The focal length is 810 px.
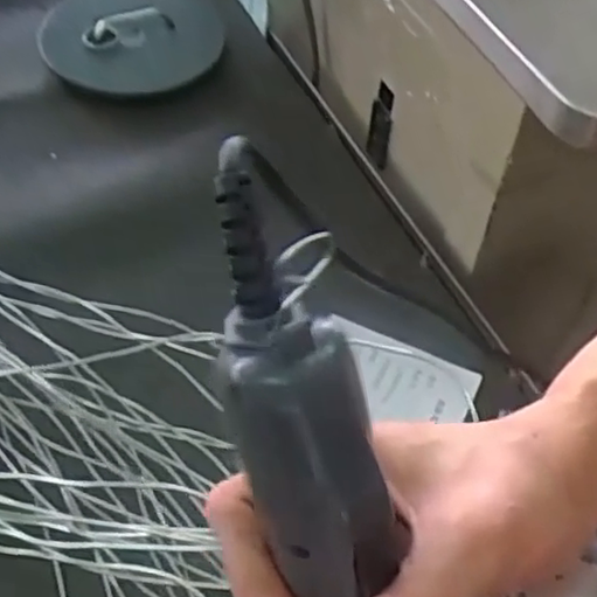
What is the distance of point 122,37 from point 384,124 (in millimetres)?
231

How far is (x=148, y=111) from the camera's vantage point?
632 millimetres

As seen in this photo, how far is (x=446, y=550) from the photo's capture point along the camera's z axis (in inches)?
8.54

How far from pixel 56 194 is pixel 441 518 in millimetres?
439

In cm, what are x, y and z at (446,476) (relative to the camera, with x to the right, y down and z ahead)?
(4.4, 5.3, 24.1)

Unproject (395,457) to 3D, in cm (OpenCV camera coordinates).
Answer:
(2.9, 4.8, 24.7)

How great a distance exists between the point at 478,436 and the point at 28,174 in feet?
1.44

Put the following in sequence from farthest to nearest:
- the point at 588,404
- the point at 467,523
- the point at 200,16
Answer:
1. the point at 200,16
2. the point at 588,404
3. the point at 467,523

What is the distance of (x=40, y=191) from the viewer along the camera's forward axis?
1.925 feet

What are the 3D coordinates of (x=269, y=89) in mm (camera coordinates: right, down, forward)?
(-24, -171, 660)

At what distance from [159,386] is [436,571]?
22.8 centimetres

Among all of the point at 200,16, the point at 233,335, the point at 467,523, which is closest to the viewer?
the point at 233,335

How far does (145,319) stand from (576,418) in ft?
0.82

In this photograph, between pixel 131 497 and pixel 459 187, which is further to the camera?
pixel 459 187

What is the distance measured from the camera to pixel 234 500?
0.781 ft

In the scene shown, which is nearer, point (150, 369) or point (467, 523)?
point (467, 523)

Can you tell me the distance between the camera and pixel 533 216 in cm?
51.3

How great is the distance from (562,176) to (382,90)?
0.17 m

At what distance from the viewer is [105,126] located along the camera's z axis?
61.9cm

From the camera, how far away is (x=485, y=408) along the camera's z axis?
50.8 cm

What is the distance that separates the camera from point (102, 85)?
642 mm

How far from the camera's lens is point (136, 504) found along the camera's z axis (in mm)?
407

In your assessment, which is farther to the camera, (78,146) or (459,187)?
(78,146)
